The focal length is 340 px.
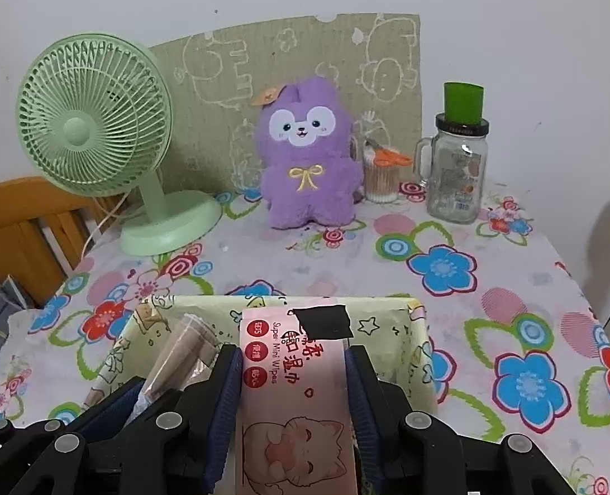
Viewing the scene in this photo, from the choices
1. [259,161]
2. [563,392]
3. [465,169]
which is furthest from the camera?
[259,161]

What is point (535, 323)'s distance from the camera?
287 millimetres

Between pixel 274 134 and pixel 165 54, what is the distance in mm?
245

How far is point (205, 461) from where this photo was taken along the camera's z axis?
0.214 feet

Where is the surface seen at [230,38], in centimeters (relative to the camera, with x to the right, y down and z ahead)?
(-11.0, -32.6, 45.3)

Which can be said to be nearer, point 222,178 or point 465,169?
point 465,169

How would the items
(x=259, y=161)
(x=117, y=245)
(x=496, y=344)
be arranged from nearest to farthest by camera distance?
(x=496, y=344) < (x=117, y=245) < (x=259, y=161)

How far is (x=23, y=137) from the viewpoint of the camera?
1.032 feet

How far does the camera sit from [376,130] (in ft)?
1.731

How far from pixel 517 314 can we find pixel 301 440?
29.9 centimetres

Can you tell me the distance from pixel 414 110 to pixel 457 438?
1.729ft

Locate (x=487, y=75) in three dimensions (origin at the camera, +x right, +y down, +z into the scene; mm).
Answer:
(295, -282, 448)

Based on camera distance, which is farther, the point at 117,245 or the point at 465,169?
the point at 117,245

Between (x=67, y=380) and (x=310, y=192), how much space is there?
0.373 m

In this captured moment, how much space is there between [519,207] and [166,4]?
642 mm

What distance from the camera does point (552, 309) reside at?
0.978ft

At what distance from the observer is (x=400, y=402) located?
0.086 meters

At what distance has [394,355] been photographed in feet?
0.738

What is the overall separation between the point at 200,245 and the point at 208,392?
1.314 ft

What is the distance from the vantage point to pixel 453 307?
323 mm

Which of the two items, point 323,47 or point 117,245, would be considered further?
point 117,245

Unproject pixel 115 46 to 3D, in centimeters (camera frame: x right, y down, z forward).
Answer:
(-19.7, -21.9, 28.0)

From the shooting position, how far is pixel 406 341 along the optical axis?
0.656 ft
